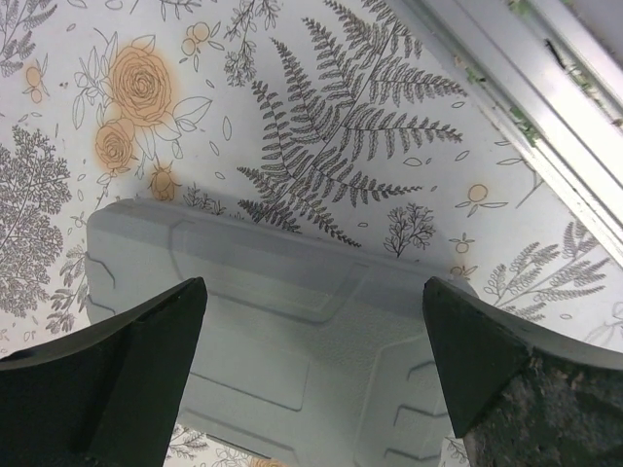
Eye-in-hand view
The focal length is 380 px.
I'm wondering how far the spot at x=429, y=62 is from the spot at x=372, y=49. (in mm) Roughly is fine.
They're about 27 mm apart.
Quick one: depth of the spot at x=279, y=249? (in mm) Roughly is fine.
About 171 mm from the camera.
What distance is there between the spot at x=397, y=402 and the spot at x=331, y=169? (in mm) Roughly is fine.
114 mm or so.
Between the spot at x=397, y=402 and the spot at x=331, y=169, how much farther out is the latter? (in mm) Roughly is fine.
Roughly 30 mm farther from the camera.
